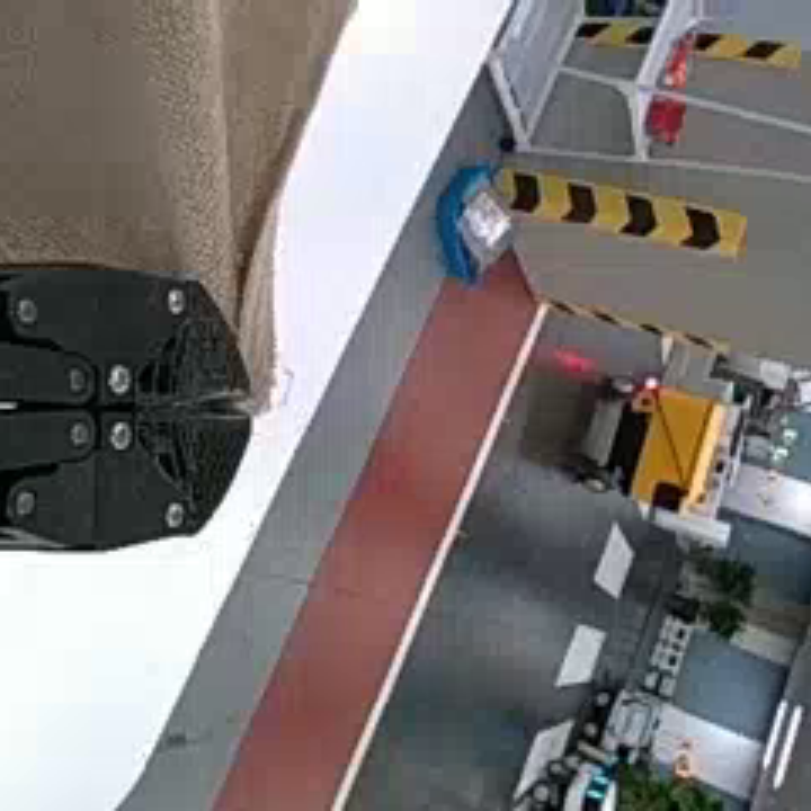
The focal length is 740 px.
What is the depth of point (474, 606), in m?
3.643
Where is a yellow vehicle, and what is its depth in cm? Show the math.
Position in the image: (653, 430)
Endpoints: (634, 493), (668, 391)
Size in the image = √((668 - 634)² + (493 - 391)²) = 108 px
Real size ≈ 67.4 cm
Depth = focal length · real size / size in the image = 740 · 67.4 / 108 = 461.8 cm
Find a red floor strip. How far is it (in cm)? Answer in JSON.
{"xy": [295, 751], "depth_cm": 236.5}
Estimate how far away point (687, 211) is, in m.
2.114
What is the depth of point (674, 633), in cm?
1428.5
